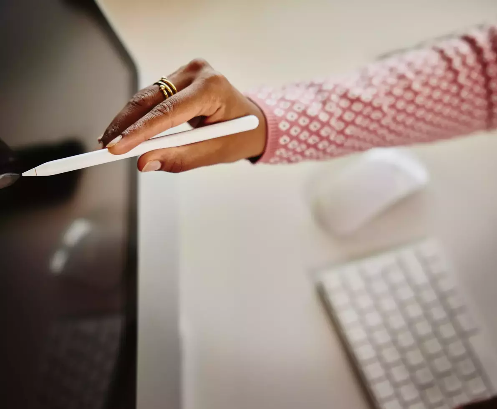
How far apart, point to point, are the white stylus @ <145, 146> and the white mouse @ <367, 189>? -> 11.8 inches
Tell me which of the white mouse @ <367, 189> and the white stylus @ <145, 146> is more distant from the lens. -> The white mouse
Let me know the depth of the point at <240, 26>. -> 23.3 inches
How far is the point at <240, 26> from the point at <447, 238>? -> 13.2 inches
Could you work out the distance between the point at <257, 273> and the point at <31, 129>? -> 11.7 inches
In this picture, how far from the camera is the point at <31, 129>? -> 12.9 inches
How far is the point at <257, 273> from where the picture was taken? -> 21.9 inches
What's the depth to the point at <447, 238>? -> 23.2 inches
